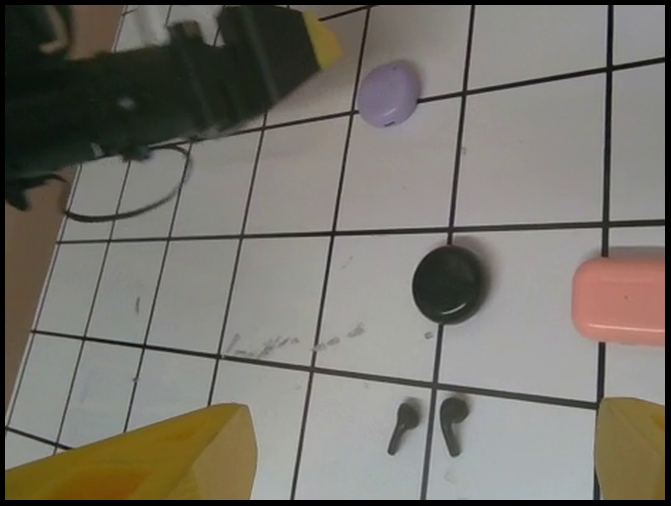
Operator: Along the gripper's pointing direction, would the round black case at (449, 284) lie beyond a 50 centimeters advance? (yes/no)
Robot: no
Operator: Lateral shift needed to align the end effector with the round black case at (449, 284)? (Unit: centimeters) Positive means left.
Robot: -2.0
